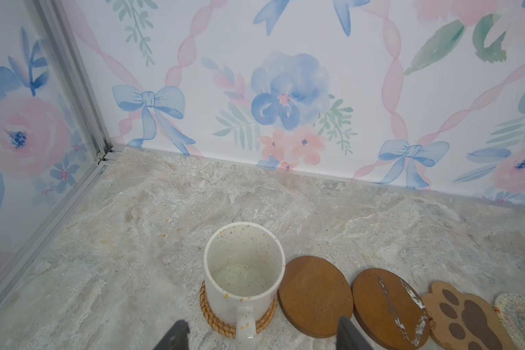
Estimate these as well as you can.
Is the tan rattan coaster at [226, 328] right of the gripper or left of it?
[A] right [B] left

B

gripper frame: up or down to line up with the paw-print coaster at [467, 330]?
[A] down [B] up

A

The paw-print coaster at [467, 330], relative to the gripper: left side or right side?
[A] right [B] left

A

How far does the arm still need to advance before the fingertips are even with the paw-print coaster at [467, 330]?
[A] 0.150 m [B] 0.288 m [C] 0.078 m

A

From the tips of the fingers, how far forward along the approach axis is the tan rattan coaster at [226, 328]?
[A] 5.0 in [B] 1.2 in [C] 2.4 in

A

